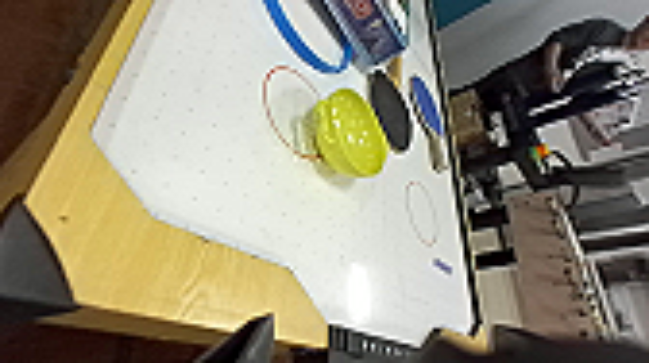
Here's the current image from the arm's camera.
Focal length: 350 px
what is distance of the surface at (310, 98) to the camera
47.6 centimetres
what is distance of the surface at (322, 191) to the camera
43.6 centimetres
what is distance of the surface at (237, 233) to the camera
31.7 centimetres
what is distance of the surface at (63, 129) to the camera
22.0 centimetres
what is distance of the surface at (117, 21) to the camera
27.4 centimetres
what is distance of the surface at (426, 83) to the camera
91.7 centimetres
